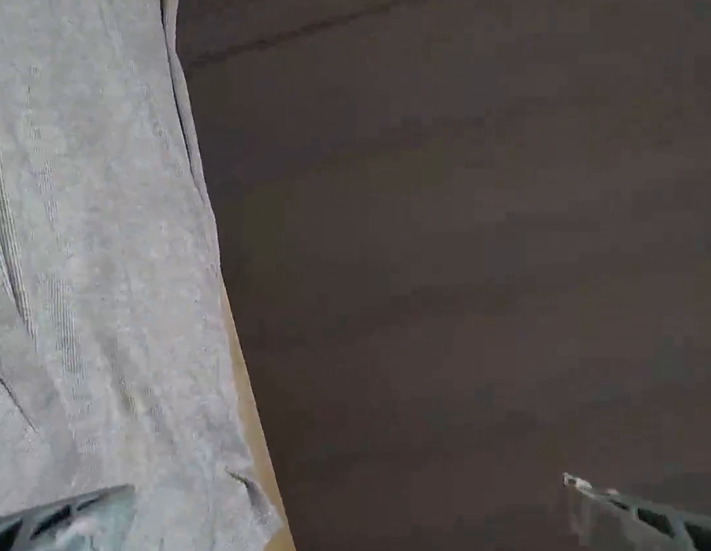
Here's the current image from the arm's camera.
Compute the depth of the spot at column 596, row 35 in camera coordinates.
~91.6 cm
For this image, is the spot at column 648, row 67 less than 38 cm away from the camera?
no
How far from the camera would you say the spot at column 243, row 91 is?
~99.8 cm
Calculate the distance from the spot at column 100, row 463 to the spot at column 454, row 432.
~76.7 cm
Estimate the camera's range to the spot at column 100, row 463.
~29.8 cm
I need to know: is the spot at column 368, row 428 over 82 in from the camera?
no
